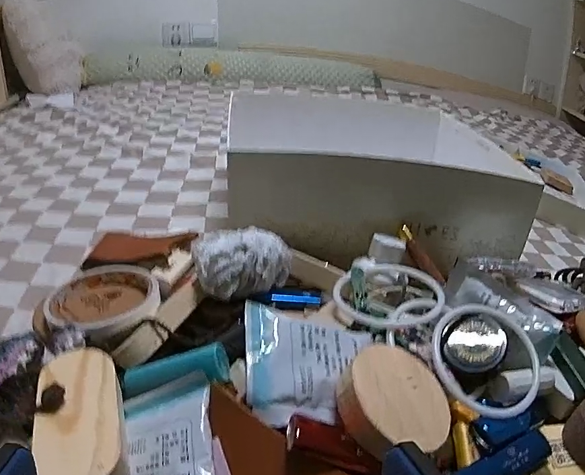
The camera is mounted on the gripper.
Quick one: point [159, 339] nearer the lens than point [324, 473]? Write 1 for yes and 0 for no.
0

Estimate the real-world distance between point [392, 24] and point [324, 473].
143.4 centimeters

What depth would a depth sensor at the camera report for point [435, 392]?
21.2 centimeters

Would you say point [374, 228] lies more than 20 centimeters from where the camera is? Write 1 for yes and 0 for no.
1

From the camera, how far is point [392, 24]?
127.0 centimeters

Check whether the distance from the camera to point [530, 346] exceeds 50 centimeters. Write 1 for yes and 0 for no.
0

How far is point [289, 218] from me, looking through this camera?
34.7 centimeters

